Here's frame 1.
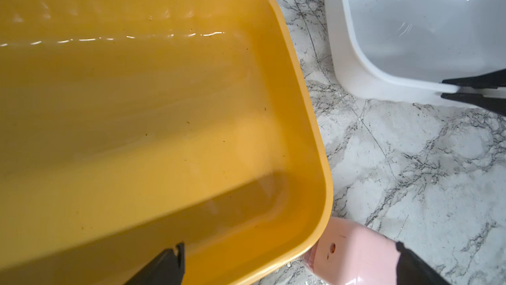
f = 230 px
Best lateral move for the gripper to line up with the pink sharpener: right.
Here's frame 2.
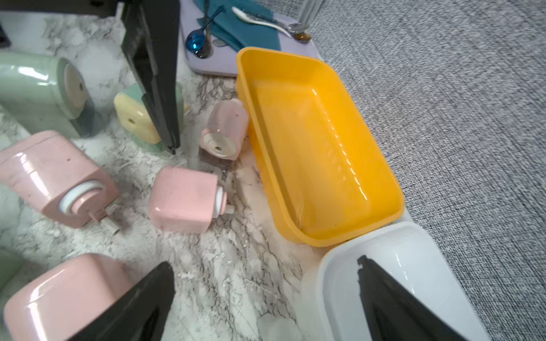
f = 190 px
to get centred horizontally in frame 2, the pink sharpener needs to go right.
